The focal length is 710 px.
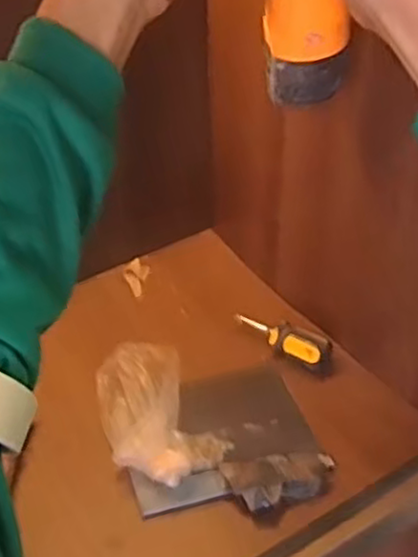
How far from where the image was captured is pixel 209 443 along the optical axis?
1.666 ft

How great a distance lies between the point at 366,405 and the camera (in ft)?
1.776

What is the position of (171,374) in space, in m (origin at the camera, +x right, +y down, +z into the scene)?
(-0.028, 0.073, 0.534)

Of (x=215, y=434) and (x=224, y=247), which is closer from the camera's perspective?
(x=215, y=434)

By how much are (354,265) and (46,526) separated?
11.58 inches

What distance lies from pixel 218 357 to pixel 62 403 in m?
0.135

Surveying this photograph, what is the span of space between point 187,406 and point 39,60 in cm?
31.8

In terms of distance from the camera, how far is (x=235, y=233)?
2.235ft

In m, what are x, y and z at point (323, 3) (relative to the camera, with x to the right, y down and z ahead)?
(0.061, -0.148, 0.400)

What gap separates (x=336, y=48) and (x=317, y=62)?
0.013 meters

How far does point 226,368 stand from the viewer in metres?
0.586

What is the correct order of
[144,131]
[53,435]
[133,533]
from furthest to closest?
[144,131] → [53,435] → [133,533]

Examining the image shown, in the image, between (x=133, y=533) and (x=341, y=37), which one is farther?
(x=133, y=533)

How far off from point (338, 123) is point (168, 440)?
25.0cm

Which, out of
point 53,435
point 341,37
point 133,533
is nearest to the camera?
point 341,37

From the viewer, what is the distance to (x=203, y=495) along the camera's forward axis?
47.6cm

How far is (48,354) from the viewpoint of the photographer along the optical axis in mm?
589

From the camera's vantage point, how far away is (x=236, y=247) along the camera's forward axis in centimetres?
68.4

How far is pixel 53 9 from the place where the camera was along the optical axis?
318 mm

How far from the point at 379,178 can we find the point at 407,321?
4.14 inches

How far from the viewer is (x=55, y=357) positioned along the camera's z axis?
0.588 metres

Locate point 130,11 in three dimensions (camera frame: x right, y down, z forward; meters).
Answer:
(-0.036, -0.122, 0.334)

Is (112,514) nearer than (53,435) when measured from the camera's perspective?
Yes
